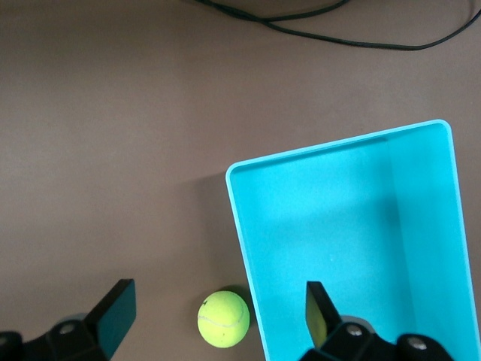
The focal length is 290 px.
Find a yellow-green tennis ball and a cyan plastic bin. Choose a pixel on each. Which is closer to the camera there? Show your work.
Yellow-green tennis ball: pixel (222, 316), depth ~ 34.8 cm
Cyan plastic bin: pixel (358, 214), depth ~ 40.6 cm
Compare the depths: 34.8 < 40.6
Answer: yellow-green tennis ball
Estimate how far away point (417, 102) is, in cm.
40.3
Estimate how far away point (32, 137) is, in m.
0.364
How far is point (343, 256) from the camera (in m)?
0.409
